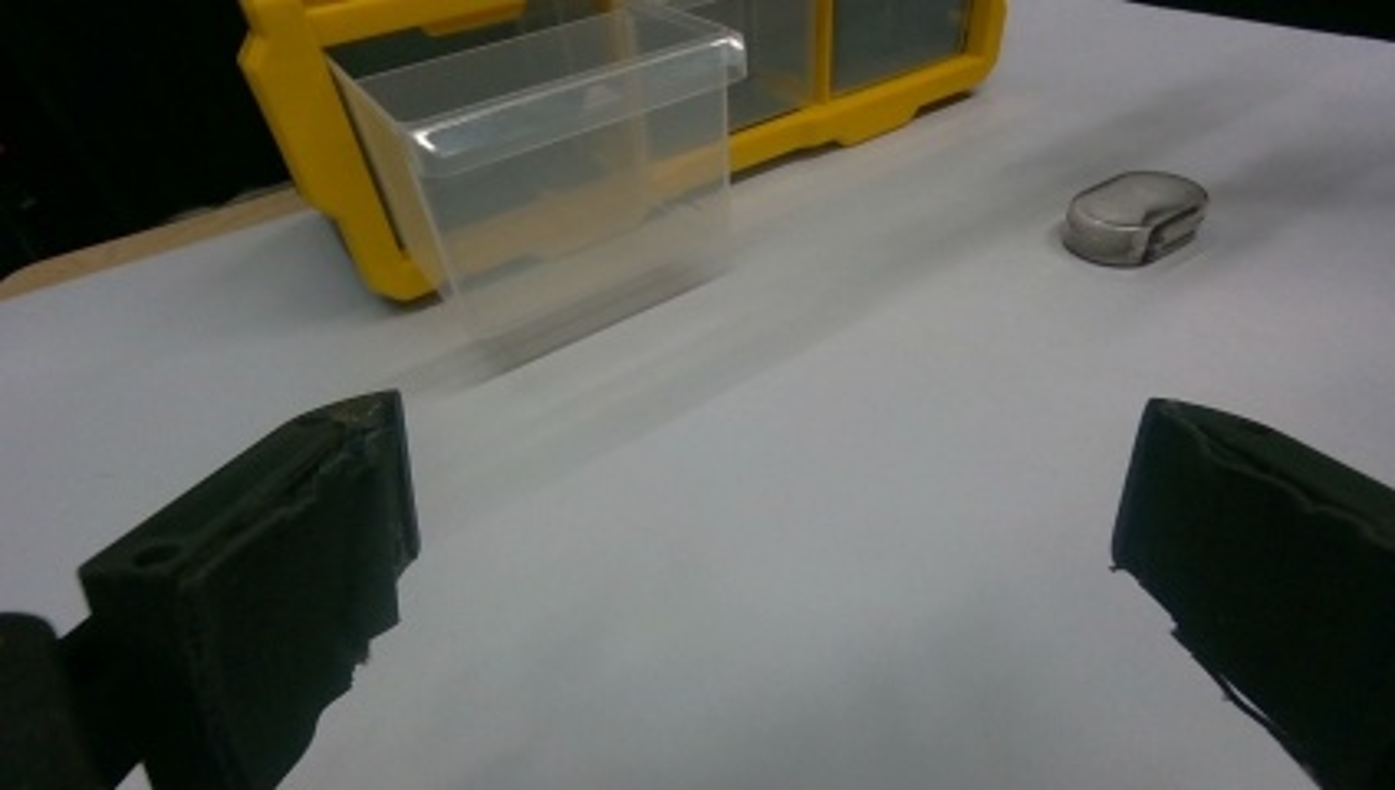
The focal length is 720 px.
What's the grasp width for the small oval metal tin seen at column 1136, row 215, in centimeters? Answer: approx. 5.8 centimeters
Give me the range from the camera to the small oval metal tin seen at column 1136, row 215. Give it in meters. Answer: approx. 0.299 meters
